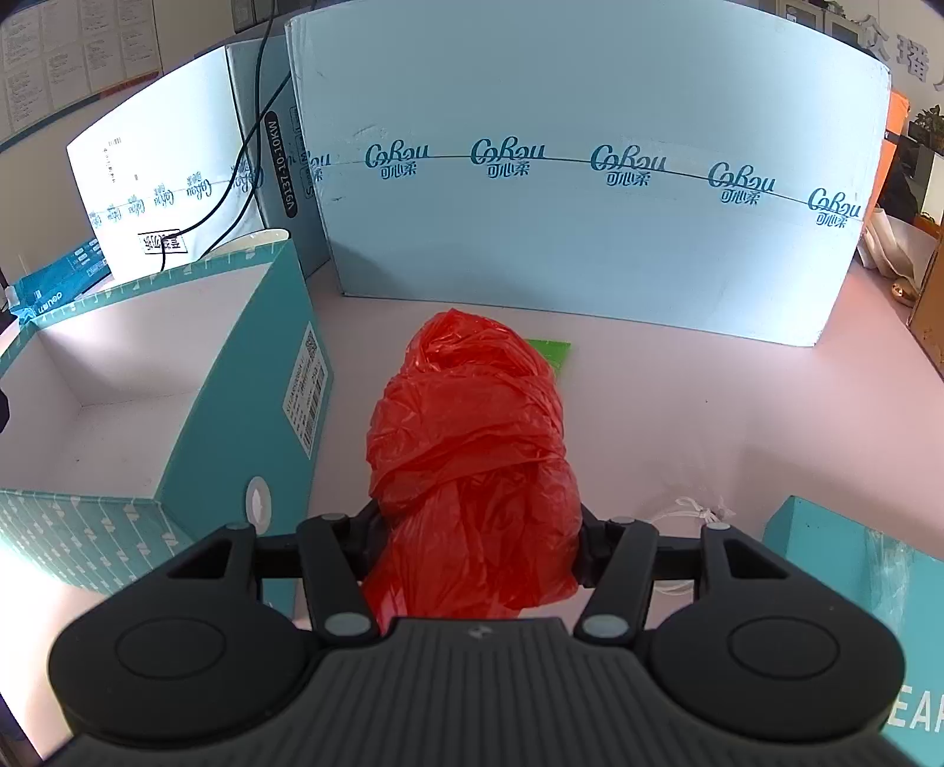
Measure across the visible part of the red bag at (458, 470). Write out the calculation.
Physical size: about 5.1 cm
Opposite edges: (372, 468), (573, 474)
Apparent size = sqrt((573 - 372)^2 + (474 - 468)^2) = 201 px
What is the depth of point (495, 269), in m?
0.351
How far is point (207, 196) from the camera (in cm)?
36.7
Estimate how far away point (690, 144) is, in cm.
23.9
